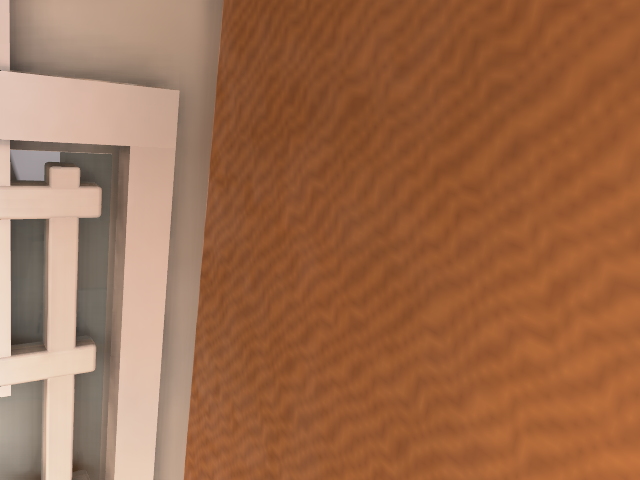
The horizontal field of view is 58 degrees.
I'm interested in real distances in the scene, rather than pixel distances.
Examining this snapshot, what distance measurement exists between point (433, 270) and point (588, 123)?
0.098m

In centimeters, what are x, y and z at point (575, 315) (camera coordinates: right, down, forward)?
(9.7, 2.9, 22.2)

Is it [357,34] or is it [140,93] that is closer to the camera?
[357,34]

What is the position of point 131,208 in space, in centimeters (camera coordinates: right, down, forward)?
(-16.5, -2.7, 50.9)

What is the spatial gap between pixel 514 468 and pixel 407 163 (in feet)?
0.485

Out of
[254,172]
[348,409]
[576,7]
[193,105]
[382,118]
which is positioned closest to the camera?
[576,7]

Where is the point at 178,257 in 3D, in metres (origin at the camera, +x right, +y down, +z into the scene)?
(-0.145, 0.018, 0.598)

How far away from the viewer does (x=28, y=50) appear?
1.545 feet

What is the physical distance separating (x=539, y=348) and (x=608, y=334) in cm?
3.0

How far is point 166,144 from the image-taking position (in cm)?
51.1

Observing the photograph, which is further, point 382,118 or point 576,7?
point 382,118

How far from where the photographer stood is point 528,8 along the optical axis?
23.3 cm

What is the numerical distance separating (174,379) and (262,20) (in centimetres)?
40.1

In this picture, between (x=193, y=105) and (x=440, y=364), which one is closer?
(x=440, y=364)

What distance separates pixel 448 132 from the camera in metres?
0.270

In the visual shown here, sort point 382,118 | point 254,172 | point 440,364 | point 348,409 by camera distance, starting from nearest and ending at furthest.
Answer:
point 440,364 → point 382,118 → point 348,409 → point 254,172

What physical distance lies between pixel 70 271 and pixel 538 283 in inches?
15.79

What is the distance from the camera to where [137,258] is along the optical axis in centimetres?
52.5

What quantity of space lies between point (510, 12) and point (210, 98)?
38.0 cm

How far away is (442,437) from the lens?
28.1 centimetres

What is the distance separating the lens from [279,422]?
0.407 meters

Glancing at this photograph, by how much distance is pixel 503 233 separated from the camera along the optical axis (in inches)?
9.73

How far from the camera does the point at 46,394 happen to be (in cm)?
52.0
